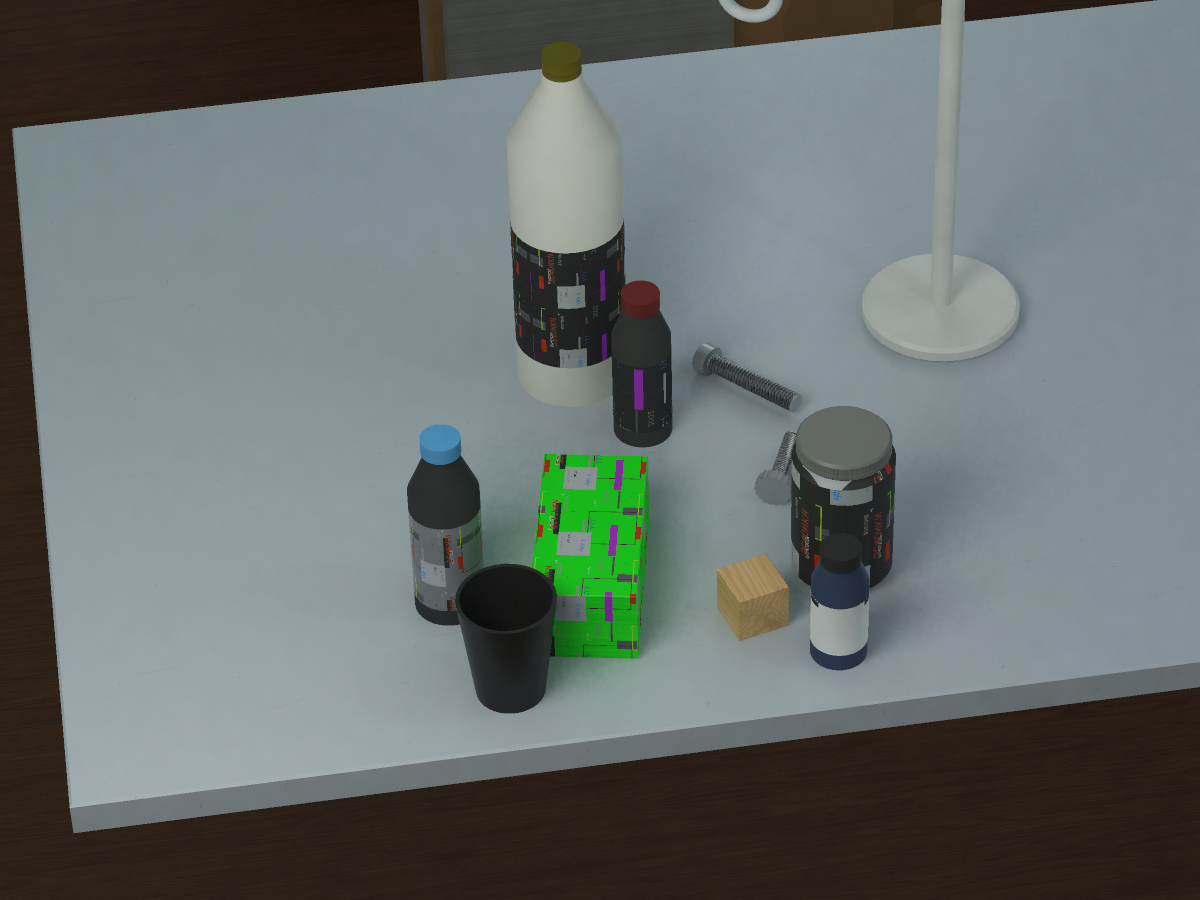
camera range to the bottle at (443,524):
3.0 meters
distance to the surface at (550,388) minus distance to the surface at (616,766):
-1.0 meters
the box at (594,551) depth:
3.0 meters
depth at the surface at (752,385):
3.2 meters
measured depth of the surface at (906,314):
3.3 meters
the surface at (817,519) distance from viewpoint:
3.0 meters
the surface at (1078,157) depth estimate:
3.5 meters
